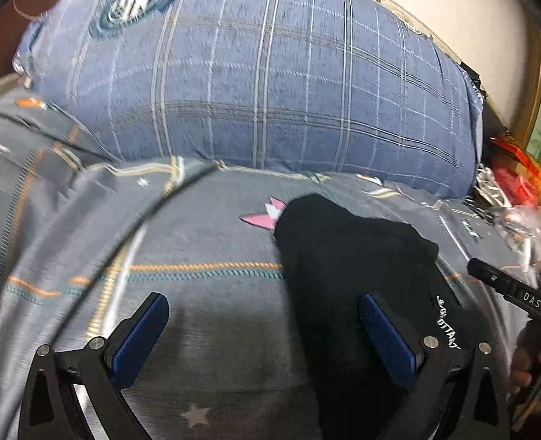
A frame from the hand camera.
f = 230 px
From the lens, pixel (90, 326) is about 10.8 cm away.
The image puts pixel (110, 92) at a depth of 24.5 cm.
The depth of pixel (158, 341) is 11.8 cm.
